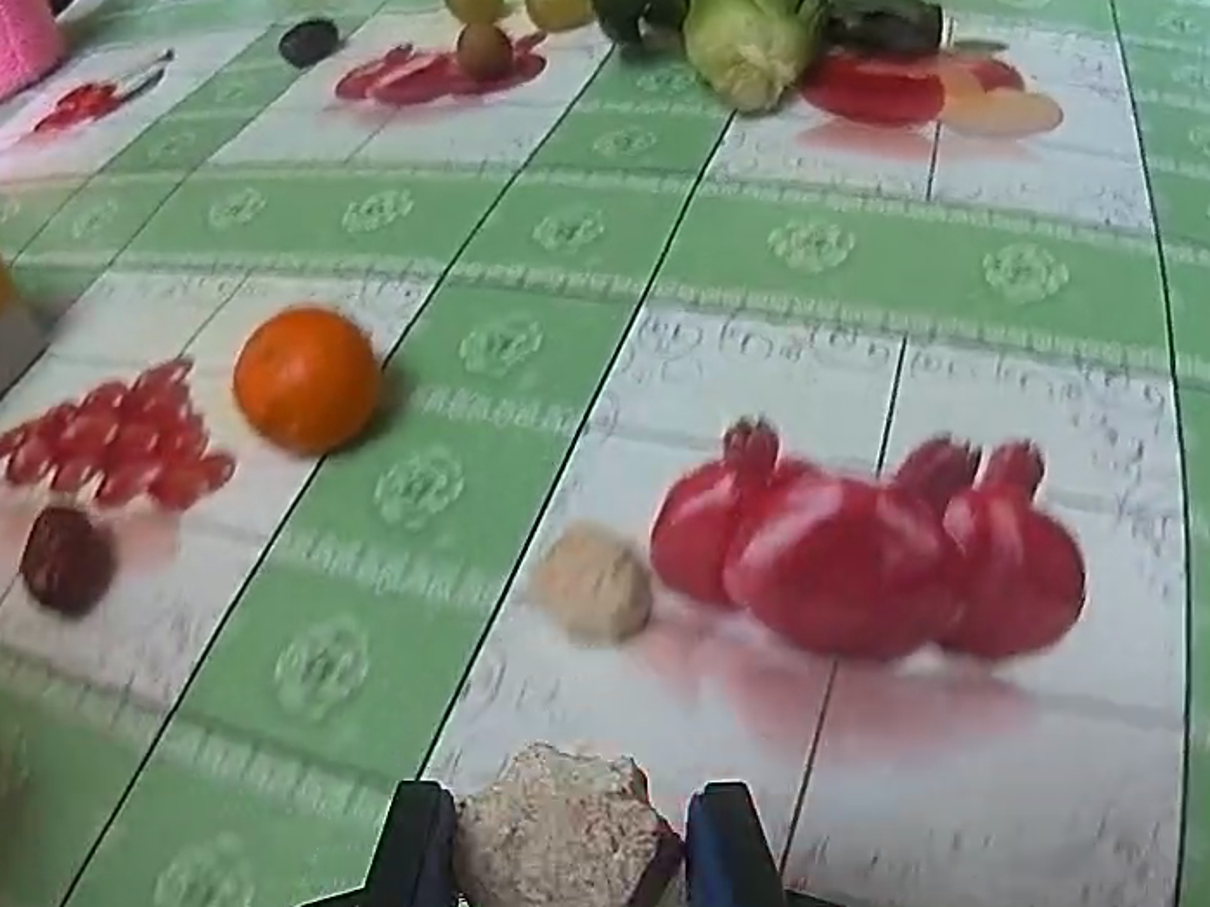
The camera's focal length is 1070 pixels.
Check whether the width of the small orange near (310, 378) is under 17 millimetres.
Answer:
no
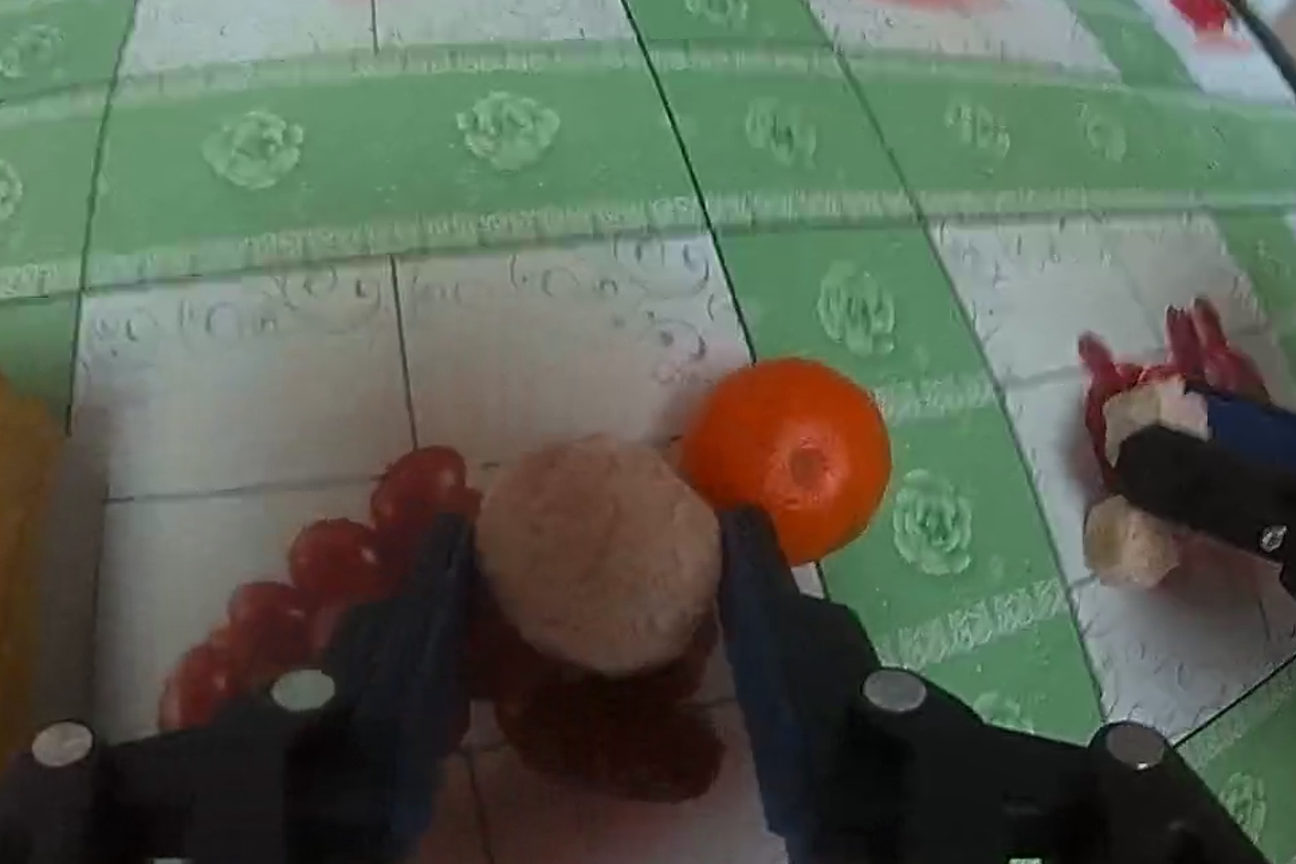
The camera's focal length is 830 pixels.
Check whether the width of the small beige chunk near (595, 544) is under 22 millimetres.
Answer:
no
